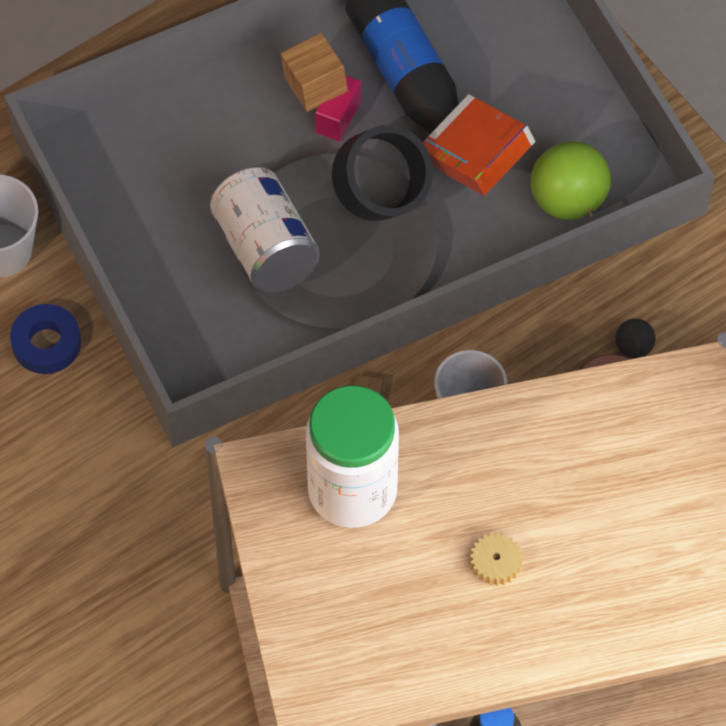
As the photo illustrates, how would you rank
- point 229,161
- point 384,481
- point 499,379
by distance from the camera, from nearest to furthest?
point 384,481 → point 499,379 → point 229,161

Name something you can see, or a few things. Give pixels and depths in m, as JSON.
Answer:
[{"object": "can", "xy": [264, 229], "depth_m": 2.965}, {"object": "block", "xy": [338, 111], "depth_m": 3.099}]

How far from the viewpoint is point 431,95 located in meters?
3.091

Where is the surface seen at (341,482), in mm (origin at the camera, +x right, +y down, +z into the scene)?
(-18, 99, 2508)

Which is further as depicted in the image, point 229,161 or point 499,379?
point 229,161

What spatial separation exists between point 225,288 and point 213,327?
45mm

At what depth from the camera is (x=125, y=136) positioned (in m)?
3.134

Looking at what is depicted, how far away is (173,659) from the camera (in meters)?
2.873

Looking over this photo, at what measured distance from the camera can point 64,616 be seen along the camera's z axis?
9.492 feet

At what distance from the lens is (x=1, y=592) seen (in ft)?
9.529

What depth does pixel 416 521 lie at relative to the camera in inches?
102.23

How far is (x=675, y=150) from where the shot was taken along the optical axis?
3081mm

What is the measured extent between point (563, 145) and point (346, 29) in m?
0.296

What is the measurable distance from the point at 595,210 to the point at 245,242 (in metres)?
0.375

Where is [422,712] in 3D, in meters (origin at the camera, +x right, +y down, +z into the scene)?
(0.049, 0.290, 2.518)

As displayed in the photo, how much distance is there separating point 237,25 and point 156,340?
35.8 cm

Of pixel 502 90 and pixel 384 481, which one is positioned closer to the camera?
pixel 384 481

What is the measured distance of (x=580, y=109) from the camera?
10.332 ft
